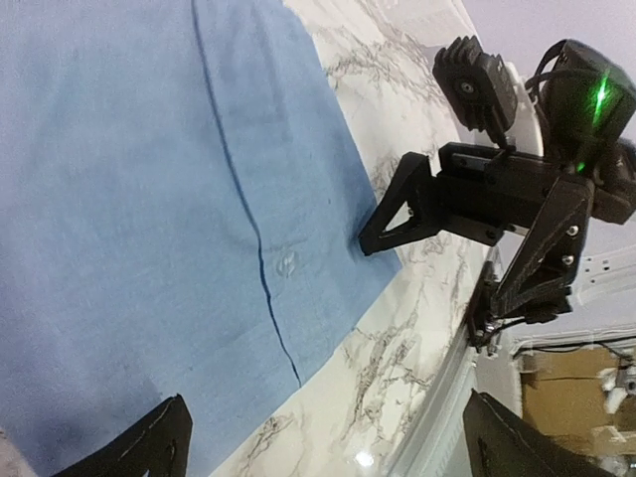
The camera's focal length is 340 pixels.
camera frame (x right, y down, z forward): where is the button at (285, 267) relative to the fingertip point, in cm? [-2.2, -4.1, 9.3]
